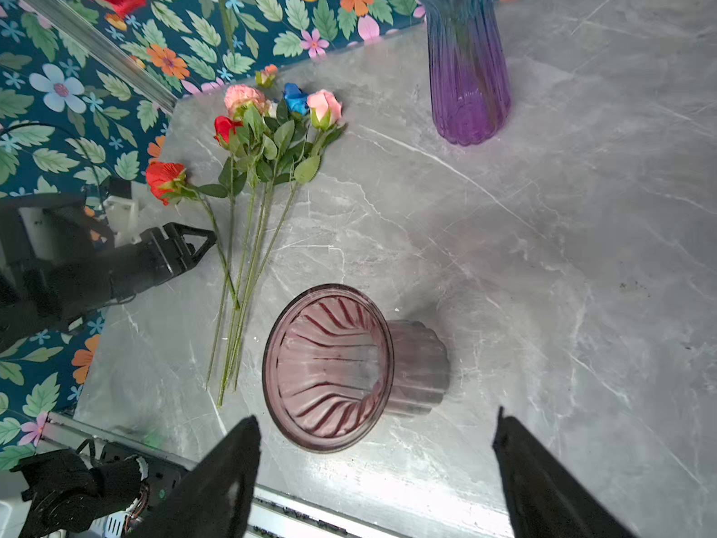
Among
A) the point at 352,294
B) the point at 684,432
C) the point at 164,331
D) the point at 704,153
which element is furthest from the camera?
the point at 164,331

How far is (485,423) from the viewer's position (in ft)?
1.093

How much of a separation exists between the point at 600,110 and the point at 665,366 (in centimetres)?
29.0

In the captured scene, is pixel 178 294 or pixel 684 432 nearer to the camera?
pixel 684 432

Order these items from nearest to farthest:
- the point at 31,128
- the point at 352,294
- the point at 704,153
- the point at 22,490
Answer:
the point at 352,294 → the point at 704,153 → the point at 22,490 → the point at 31,128

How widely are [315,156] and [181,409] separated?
456mm

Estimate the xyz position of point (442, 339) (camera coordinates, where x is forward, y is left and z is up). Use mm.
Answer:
(375, -106, -81)

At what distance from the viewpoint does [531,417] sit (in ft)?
1.038

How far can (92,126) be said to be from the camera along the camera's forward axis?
0.727m

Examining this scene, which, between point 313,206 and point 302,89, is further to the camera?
point 302,89

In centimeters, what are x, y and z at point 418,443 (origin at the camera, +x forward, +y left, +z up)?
(35.8, -7.2, -19.1)

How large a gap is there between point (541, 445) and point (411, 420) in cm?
31.9

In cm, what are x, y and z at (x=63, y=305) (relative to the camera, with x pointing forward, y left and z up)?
(33.9, 30.8, -3.5)

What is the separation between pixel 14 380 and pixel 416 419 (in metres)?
0.782

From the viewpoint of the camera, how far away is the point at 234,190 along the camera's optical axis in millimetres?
619

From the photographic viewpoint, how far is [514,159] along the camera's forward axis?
39.3 cm

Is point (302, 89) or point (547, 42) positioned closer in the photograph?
point (547, 42)

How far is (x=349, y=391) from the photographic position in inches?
9.46

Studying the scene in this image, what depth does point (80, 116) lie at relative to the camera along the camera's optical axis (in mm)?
708

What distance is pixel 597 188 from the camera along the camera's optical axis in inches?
13.45

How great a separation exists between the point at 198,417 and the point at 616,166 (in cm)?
67.3

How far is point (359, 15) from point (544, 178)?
17.90 inches

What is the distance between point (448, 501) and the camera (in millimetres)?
331
